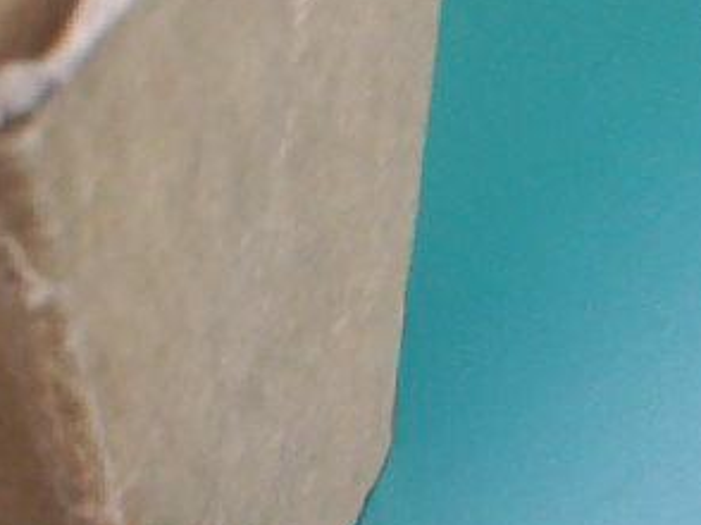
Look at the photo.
### What's the distance from my viewpoint to pixel 339,356 (cm)?
19.2 centimetres

### What's the distance from my viewpoint to pixel 165,149 (cm)?
9.9 centimetres

### What's the distance from my viewpoint to pixel 65,459 (cm)?
9.8 centimetres

### What's the distance from my viewpoint to pixel 666,48 (cm)?
32.8 centimetres

### What's the distance from my viewpoint to pixel 98,230 (cm)?
9.0 centimetres

### What's the distance from my viewpoint to pixel 289,428 (cm)?
17.1 centimetres

